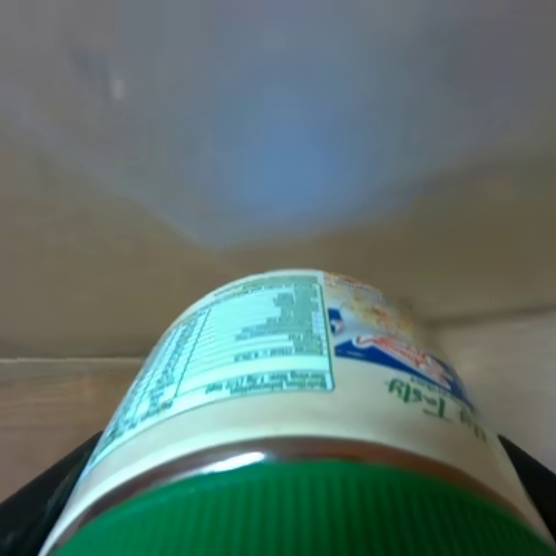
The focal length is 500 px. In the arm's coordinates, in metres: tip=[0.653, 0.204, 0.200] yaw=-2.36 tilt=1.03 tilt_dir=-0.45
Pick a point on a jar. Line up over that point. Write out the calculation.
Jar: at (281, 363)
Spot straight below the gripper: (308, 459)
Gap right in the image ≈ 0.011 m (as if seen from straight overhead; perspective puts the point's pixel left of the landing spot)
Gap up in the image ≈ 0.009 m
Image right, in the arm's axes = (cos(yaw), sin(yaw)) = (cos(-2.36), sin(-2.36)) = (-0.710, -0.704)
Image up, in the arm's axes = (-sin(yaw), cos(yaw)) = (0.704, -0.710)
Move = gap right × image right + gap up × image up = 0.011 × (-0.710, -0.704) + 0.009 × (0.704, -0.710) = (-0.001, -0.014) m
Target = tip + move = (0.653, 0.204) + (-0.001, -0.014) = (0.652, 0.190) m
Length of the move = √((-0.001)² + (-0.014)²) = 0.014 m
Lined up before moving (within 0.02 m)? 0.014 < 0.02, so yes
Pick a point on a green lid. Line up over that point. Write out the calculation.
Green lid: at (281, 522)
Spot straight below the gripper: (308, 459)
Gap right in the image ≈ 0.018 m (as if seen from straight overhead; perspective puts the point's pixel left of the landing spot)
Gap up in the image ≈ -0.013 m
Image right, in the arm's axes = (cos(yaw), sin(yaw)) = (cos(-2.36), sin(-2.36)) = (-0.710, -0.704)
Image up, in the arm's axes = (-sin(yaw), cos(yaw)) = (0.704, -0.710)
Move = gap right × image right + gap up × image up = 0.018 × (-0.710, -0.704) + (-0.013) × (0.704, -0.710) = (-0.022, -0.003) m
Target = tip + move = (0.653, 0.204) + (-0.022, -0.003) = (0.631, 0.201) m
Length of the move = √((-0.022)² + (-0.003)²) = 0.022 m
Lined up before moving (within 0.02 m)? 0.022 ≥ 0.02, so no
